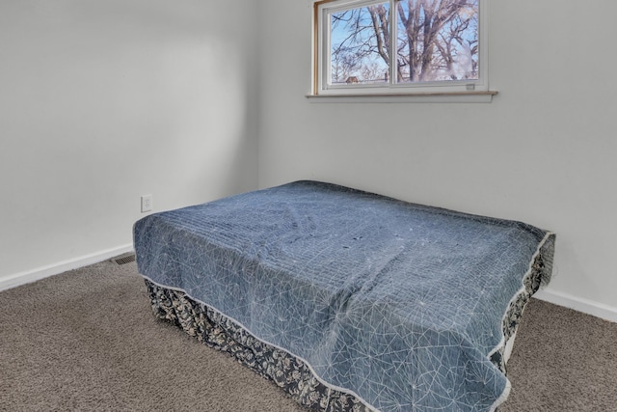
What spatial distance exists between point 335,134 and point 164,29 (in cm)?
133

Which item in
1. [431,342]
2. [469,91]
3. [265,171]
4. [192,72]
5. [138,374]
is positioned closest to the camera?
[431,342]

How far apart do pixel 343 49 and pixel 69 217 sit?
2095 millimetres

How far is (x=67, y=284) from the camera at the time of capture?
7.32 ft

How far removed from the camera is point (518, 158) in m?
2.09

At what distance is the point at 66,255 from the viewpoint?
2396mm

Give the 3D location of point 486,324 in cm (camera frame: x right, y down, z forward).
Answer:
(50, 34, 113)

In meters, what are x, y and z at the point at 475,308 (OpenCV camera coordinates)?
(0.48, 0.30, 1.15)

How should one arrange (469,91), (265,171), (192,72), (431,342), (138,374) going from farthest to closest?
1. (265,171)
2. (192,72)
3. (469,91)
4. (138,374)
5. (431,342)

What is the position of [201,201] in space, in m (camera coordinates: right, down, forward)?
(-0.82, -0.04, 3.06)

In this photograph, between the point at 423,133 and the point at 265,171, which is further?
the point at 265,171

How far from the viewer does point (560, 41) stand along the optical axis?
1885 millimetres

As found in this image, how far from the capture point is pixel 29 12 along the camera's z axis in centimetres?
204

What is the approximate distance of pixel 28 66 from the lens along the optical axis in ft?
6.80

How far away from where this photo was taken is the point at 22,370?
1516 mm

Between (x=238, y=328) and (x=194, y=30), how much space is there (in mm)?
2163

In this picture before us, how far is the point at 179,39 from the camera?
8.89 feet

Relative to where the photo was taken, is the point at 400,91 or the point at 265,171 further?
the point at 265,171

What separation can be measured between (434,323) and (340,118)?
1.95 m

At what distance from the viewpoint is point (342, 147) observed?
2803 millimetres

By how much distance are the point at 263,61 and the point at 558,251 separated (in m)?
2.45

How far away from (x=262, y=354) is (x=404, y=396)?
0.61m

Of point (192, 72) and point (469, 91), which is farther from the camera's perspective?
point (192, 72)
